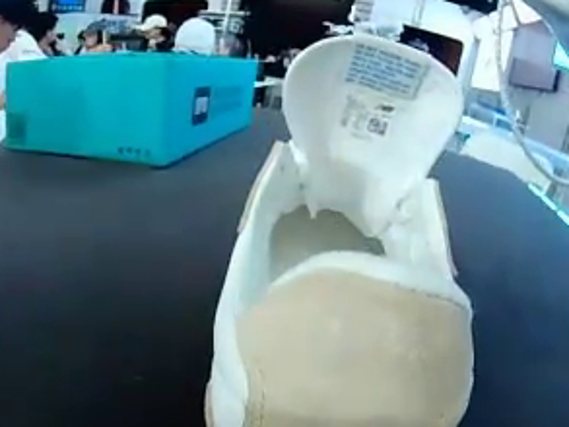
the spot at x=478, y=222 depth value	51.4 cm
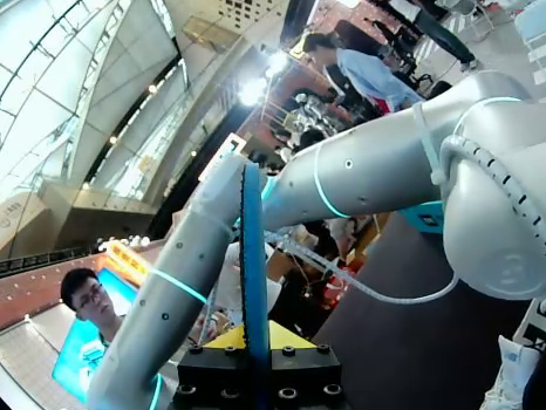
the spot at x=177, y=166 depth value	686.0 cm
